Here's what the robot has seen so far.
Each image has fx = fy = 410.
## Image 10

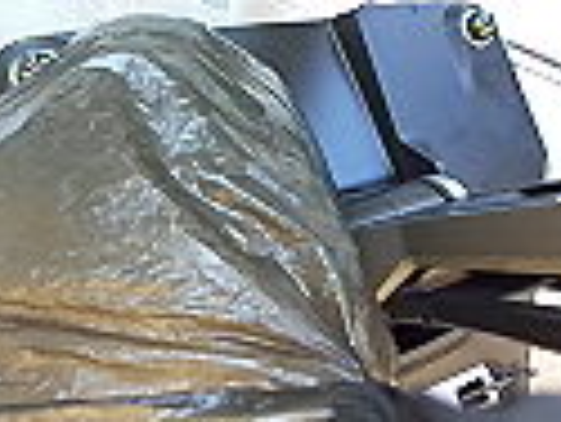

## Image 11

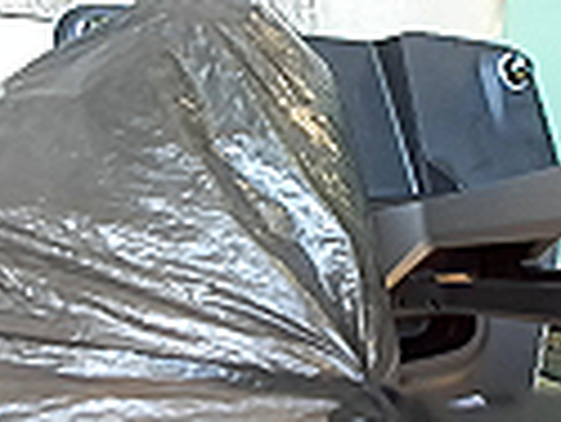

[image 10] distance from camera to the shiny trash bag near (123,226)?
That's 5.3 inches.
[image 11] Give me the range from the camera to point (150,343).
4.7 inches from the camera.
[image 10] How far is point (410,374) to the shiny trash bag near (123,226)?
Around 12.5 inches.
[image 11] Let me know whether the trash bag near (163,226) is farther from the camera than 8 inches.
no
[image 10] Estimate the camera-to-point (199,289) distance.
About 4.8 inches from the camera.
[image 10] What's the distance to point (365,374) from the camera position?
4.7 inches from the camera.
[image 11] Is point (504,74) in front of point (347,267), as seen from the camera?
no
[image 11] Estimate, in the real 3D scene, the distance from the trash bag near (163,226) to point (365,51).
I get 21.1 inches.
